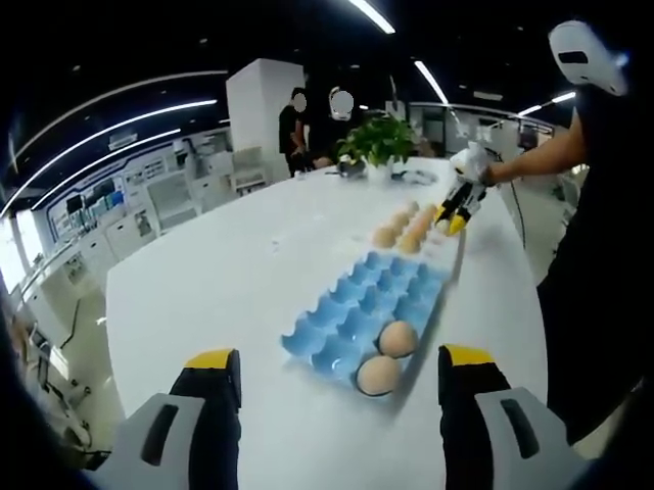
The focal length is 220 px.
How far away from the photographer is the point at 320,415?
0.177 m

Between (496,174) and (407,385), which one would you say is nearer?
(407,385)

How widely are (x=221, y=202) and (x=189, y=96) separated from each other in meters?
3.323

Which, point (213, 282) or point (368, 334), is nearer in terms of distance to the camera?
point (368, 334)

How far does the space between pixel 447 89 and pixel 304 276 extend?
238.39 inches

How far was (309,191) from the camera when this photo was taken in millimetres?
945

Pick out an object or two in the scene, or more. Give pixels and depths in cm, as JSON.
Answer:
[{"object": "potted plant", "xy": [377, 140], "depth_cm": 86.9}, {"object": "white table", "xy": [226, 276], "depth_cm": 42.2}]

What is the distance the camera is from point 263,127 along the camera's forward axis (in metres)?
2.820

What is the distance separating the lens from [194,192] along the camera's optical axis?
5.163ft

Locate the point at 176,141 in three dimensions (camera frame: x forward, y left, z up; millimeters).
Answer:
(4293, 4437, 2999)

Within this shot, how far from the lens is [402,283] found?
0.311 m

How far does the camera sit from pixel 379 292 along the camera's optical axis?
30.0 centimetres

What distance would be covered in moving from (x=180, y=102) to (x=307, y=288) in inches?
212.31

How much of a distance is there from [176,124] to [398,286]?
649.0cm

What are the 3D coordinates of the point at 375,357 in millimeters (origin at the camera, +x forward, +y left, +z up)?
(197, -41, -110)

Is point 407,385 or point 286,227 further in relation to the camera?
point 286,227

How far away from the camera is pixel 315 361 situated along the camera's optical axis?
0.211 m

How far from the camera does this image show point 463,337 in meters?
0.237
